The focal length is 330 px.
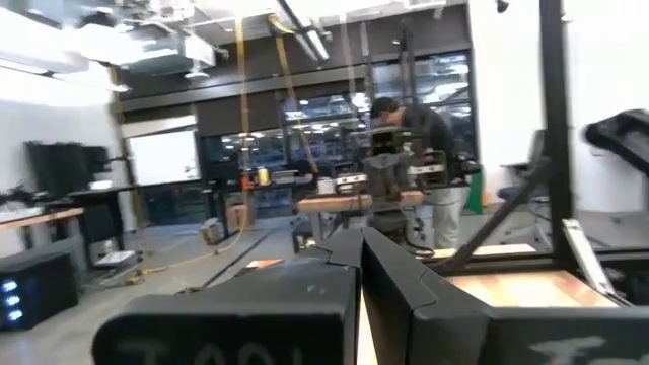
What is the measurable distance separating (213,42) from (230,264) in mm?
3214

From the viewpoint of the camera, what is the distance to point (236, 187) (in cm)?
436.5

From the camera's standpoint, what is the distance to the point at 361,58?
4.31 metres

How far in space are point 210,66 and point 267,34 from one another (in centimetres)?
96.2

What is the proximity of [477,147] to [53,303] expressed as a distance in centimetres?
471.8

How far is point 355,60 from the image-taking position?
4317 mm

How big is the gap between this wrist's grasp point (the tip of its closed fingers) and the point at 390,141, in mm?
472

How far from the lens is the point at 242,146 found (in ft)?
15.60

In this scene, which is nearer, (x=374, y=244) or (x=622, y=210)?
(x=374, y=244)

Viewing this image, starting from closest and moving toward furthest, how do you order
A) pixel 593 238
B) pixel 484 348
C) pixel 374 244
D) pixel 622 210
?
1. pixel 484 348
2. pixel 374 244
3. pixel 593 238
4. pixel 622 210

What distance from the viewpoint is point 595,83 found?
11.140ft

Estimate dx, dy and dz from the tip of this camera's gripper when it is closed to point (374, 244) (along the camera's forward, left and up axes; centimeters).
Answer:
(-2.0, -0.3, 0.3)

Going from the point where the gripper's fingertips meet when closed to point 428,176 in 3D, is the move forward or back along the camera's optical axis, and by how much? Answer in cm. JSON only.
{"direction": "forward", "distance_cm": 43.1}

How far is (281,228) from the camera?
180.63 inches

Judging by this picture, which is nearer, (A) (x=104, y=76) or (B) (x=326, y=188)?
(B) (x=326, y=188)

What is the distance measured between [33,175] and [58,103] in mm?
1037

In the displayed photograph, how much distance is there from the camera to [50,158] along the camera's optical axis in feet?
11.15

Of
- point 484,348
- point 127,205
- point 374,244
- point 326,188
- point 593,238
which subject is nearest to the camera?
point 484,348

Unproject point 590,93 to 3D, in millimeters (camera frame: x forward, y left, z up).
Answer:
(3414, -2764, 969)

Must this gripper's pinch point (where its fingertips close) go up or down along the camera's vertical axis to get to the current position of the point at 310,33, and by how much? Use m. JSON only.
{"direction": "up", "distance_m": 1.603}

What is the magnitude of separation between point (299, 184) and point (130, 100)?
3.05 meters

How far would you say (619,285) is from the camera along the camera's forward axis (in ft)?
2.17

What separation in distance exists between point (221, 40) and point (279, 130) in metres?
1.54

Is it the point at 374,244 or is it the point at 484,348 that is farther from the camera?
the point at 374,244

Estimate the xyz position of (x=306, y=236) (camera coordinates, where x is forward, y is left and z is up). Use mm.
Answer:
(2788, 178, -430)

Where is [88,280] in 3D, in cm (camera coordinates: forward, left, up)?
(330.2, 242.9, -96.0)

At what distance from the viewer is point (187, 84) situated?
4.88m
